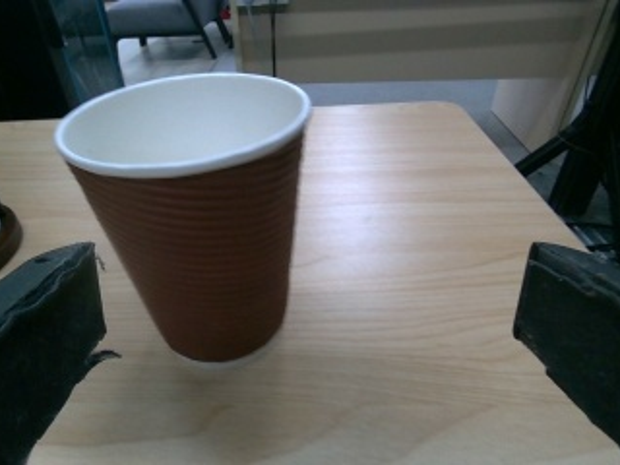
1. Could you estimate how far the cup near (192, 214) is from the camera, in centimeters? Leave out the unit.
12.4
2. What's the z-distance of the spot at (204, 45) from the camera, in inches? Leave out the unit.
138.6
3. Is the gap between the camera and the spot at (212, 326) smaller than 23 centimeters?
yep
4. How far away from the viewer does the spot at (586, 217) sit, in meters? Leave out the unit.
1.373
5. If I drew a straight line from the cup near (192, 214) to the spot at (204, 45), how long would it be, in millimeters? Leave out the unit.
3853
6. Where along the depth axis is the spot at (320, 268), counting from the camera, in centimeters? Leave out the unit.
24.1
